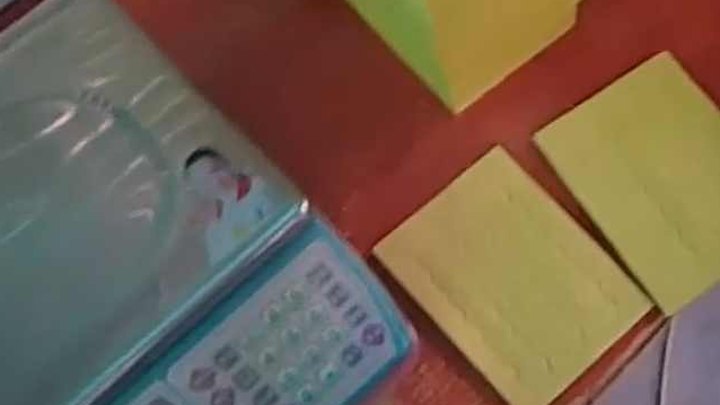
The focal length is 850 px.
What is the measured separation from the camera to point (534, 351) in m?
0.56

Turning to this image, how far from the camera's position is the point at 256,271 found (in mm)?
520

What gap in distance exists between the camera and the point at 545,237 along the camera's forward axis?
1.904 ft

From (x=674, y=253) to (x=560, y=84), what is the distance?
6.00 inches

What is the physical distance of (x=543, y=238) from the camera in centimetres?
58.1

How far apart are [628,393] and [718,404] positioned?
16.0 cm

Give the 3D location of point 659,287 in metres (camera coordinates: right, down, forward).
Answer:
(0.204, 0.058, 0.555)

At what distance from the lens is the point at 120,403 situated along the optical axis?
0.51 meters

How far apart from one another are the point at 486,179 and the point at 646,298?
13.9 centimetres

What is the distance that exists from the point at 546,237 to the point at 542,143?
7.1 centimetres

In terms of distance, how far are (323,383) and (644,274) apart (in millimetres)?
224

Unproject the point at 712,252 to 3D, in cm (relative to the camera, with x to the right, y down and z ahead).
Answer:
(24.2, 3.4, 55.4)

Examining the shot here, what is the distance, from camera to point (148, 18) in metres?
0.66

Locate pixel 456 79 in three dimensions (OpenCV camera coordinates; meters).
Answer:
(0.068, -0.085, 0.587)

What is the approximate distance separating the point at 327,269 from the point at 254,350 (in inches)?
2.52

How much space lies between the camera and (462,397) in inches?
21.99

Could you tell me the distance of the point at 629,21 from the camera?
628 mm

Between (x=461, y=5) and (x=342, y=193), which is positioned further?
(x=342, y=193)

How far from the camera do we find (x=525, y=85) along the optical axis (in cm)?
62.3
